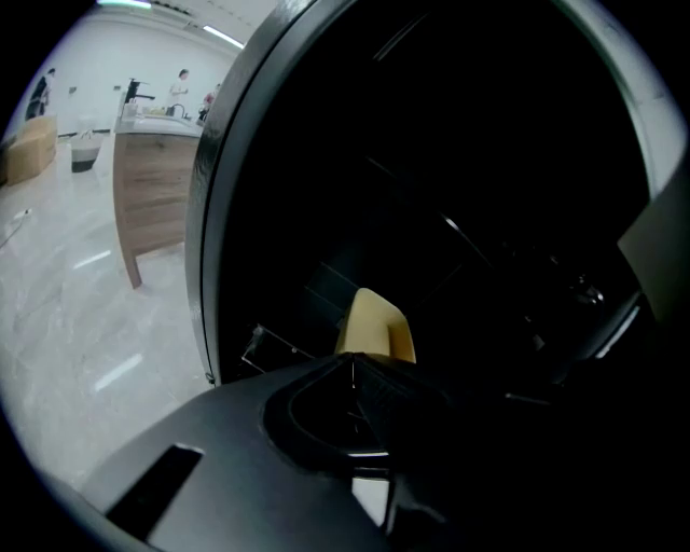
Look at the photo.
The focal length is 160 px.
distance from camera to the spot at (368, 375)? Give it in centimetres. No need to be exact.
around 9 cm
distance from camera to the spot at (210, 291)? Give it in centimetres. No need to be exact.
around 8 cm
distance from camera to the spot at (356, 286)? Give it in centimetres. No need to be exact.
around 40 cm
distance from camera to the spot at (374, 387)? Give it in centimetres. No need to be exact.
around 8 cm
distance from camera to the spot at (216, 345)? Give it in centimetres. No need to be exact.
around 12 cm
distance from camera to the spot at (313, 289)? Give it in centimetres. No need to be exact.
around 42 cm
